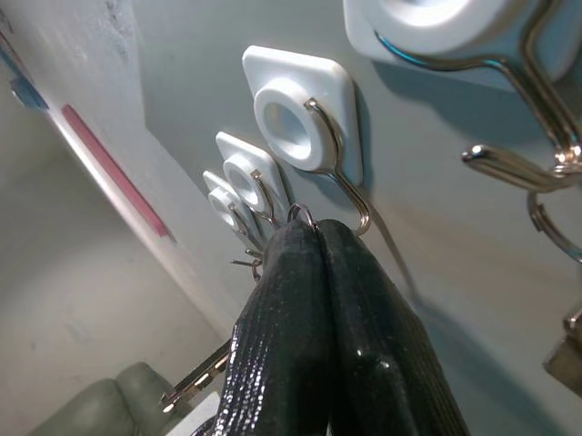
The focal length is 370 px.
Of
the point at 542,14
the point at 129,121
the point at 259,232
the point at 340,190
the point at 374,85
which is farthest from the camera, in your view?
the point at 129,121

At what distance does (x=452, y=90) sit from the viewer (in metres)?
0.075

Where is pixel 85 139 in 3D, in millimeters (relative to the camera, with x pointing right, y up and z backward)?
(-359, 135, -643)

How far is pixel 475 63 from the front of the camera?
62mm

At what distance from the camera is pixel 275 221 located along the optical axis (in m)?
0.182

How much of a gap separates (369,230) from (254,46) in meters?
0.073

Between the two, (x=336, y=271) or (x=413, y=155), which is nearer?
(x=336, y=271)

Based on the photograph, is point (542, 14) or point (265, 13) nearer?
point (542, 14)

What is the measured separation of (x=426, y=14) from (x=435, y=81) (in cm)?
1.8

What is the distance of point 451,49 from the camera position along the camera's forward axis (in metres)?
0.060

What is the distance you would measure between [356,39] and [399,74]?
0.51 inches

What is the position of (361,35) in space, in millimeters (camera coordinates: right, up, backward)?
(15, 38, -78)

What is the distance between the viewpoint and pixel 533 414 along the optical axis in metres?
0.131

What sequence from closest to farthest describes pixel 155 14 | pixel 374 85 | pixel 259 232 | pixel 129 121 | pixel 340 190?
1. pixel 374 85
2. pixel 340 190
3. pixel 155 14
4. pixel 259 232
5. pixel 129 121

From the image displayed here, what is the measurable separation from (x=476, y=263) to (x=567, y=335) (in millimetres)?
40

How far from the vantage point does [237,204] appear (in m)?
0.218

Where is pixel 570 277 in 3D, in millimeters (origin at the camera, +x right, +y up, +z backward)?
(63, -14, -81)

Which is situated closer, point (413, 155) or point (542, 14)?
point (542, 14)

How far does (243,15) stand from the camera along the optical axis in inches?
4.50

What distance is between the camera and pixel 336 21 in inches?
3.45

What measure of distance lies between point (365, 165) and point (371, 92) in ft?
0.084

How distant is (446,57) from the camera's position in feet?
0.212
